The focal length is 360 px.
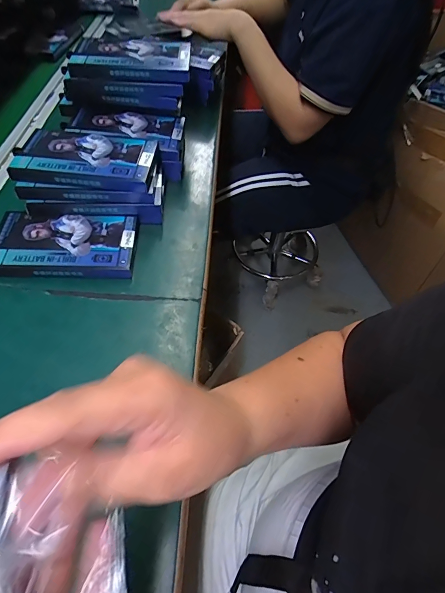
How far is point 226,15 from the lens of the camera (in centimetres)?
65.3

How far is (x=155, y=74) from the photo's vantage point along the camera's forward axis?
49.4cm

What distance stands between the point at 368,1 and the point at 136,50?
0.465 meters

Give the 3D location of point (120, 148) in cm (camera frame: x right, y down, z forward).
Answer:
(-13.3, -19.2, 46.3)

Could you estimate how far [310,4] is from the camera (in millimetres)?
735

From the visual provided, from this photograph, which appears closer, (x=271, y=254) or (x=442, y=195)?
(x=442, y=195)

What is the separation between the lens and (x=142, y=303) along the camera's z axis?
15.89 inches

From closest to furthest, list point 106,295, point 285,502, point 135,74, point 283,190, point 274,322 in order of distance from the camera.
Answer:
point 285,502 → point 106,295 → point 135,74 → point 283,190 → point 274,322

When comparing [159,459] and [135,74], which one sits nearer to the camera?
[159,459]

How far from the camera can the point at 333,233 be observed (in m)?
1.554

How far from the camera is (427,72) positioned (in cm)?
129.4

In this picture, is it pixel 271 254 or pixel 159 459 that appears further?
pixel 271 254

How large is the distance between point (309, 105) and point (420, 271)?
772mm

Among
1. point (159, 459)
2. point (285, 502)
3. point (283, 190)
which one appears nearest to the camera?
point (159, 459)

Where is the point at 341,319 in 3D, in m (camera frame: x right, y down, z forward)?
(0.428, 0.083, 1.285)

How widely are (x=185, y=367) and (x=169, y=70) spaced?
0.407 m

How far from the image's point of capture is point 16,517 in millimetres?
137

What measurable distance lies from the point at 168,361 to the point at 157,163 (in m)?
0.277

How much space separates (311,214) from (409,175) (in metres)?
0.316

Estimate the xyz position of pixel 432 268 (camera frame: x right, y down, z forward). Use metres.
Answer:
(0.682, -0.093, 1.158)

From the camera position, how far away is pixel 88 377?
1.161 ft

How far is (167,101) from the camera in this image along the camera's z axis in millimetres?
525

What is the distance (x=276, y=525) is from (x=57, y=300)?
1.051 ft
